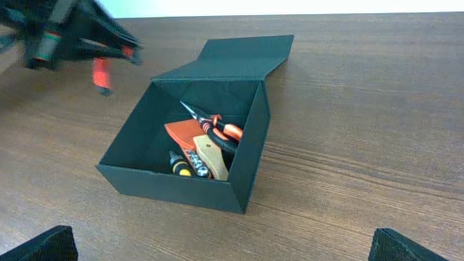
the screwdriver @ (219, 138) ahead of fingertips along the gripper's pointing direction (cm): 35
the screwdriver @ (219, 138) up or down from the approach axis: down
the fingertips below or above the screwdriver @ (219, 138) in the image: below
